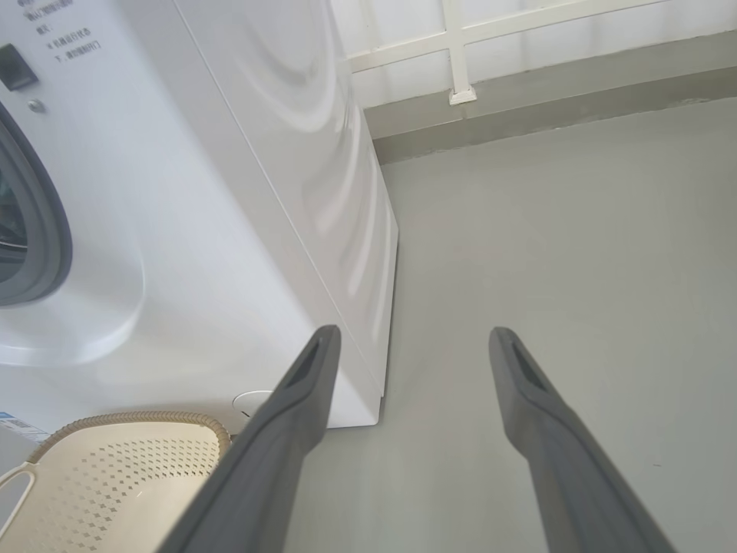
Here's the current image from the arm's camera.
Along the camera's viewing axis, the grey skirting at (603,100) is 90.7 cm out.
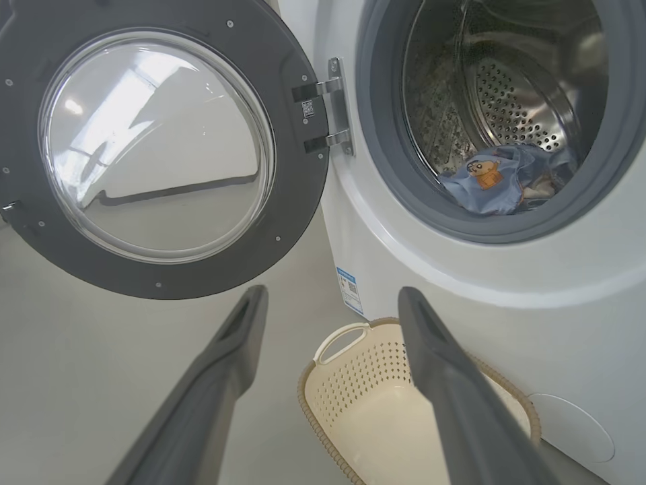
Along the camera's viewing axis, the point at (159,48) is 40.8 cm out.
